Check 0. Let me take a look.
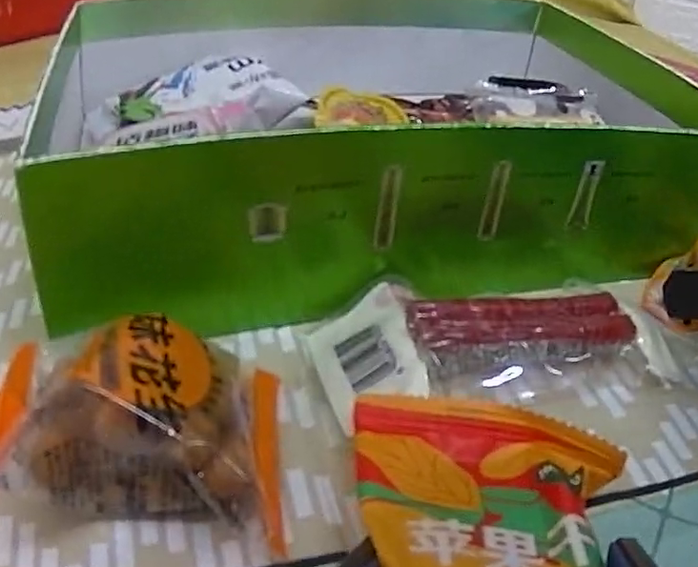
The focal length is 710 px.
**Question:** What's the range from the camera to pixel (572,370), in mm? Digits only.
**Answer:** 225

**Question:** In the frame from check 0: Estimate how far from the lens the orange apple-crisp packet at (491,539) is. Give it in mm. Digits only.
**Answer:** 132

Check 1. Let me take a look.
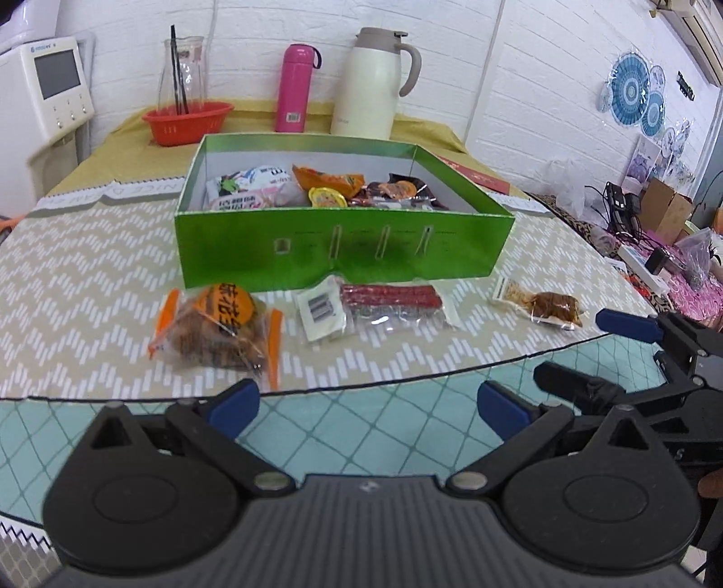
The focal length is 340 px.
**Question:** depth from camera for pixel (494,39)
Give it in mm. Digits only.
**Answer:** 633

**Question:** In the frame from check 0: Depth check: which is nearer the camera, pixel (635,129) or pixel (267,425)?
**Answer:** pixel (267,425)

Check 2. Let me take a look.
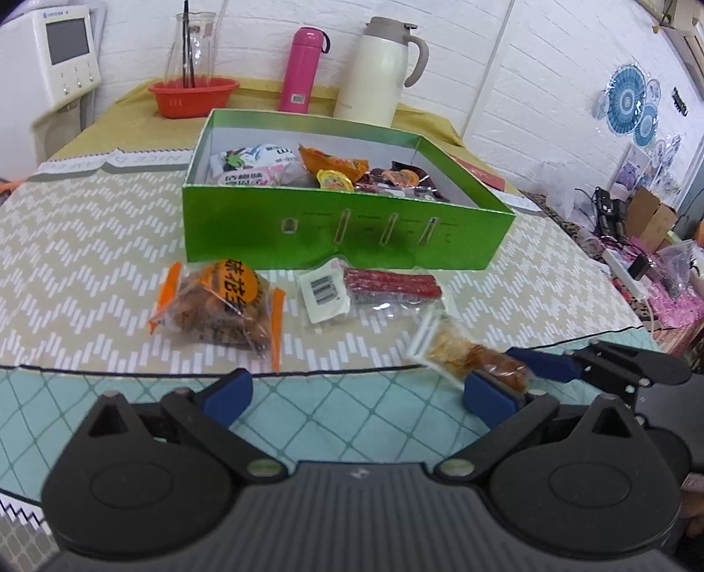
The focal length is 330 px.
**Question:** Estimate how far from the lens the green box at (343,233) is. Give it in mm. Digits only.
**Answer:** 235

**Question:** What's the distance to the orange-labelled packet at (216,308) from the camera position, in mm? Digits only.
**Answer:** 154

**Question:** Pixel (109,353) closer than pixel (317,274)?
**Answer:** Yes

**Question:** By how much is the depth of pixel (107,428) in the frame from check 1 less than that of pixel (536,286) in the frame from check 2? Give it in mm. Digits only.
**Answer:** 263

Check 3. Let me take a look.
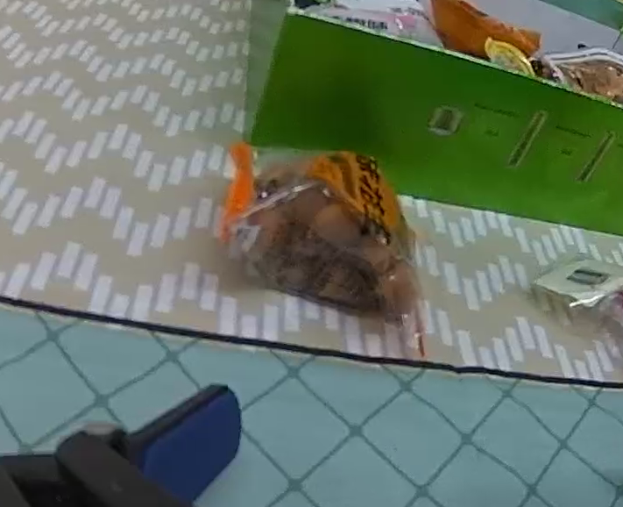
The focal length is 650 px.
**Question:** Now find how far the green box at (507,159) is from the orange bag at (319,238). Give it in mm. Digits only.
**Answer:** 111

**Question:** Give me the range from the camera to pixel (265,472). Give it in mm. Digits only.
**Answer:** 169

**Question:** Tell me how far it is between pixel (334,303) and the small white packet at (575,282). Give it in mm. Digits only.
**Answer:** 105

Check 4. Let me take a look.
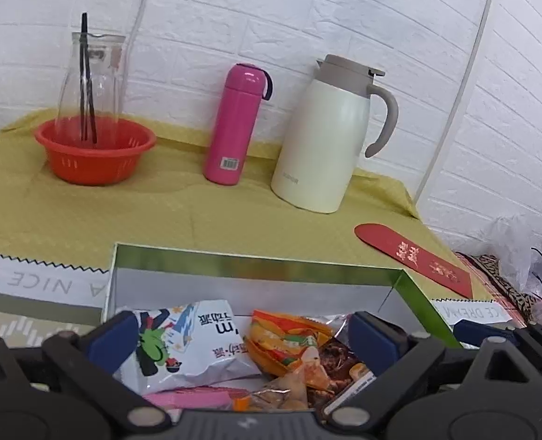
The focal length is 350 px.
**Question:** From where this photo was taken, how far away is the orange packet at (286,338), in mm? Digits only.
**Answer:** 263

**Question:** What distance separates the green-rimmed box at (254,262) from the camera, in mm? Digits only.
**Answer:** 283

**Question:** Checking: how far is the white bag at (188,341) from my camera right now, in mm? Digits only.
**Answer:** 235

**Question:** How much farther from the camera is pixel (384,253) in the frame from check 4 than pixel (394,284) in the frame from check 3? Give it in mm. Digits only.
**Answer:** 327

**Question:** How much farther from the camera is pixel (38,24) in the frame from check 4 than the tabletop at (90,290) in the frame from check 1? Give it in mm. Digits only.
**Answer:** 223

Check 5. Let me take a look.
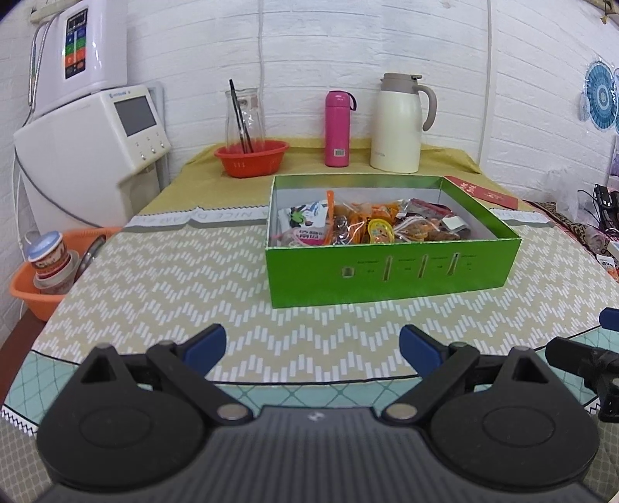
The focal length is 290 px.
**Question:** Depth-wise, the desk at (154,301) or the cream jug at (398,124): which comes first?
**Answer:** desk

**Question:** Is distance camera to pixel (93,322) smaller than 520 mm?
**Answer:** Yes

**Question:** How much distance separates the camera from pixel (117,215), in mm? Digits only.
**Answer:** 582

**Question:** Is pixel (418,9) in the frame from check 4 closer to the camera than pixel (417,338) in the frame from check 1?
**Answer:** No

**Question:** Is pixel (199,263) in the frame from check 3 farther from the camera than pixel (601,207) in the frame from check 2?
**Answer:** No

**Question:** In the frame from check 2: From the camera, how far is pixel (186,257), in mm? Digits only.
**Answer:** 205

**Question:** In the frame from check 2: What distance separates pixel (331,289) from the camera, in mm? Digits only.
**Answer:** 221

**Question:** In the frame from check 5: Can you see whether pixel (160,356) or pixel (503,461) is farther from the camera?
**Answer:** pixel (160,356)

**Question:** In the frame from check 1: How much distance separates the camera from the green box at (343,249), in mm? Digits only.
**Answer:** 242

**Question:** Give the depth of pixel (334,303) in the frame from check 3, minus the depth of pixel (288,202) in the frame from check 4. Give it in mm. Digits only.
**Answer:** -372

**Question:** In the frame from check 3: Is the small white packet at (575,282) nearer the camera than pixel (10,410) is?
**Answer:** No

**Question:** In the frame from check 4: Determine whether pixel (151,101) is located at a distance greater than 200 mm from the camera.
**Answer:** Yes

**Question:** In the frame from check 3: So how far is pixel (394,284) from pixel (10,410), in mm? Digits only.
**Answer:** 121

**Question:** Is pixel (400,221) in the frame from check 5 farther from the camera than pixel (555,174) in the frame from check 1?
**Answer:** No

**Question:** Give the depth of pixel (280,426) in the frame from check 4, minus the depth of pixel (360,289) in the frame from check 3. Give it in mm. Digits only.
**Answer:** -152

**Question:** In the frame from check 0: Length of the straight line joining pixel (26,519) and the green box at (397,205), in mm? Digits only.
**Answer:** 142

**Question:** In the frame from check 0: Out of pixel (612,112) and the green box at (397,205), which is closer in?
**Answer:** green box at (397,205)

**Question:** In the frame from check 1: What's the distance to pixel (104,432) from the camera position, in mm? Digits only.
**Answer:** 66

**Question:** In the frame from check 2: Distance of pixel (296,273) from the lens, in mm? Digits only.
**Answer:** 245

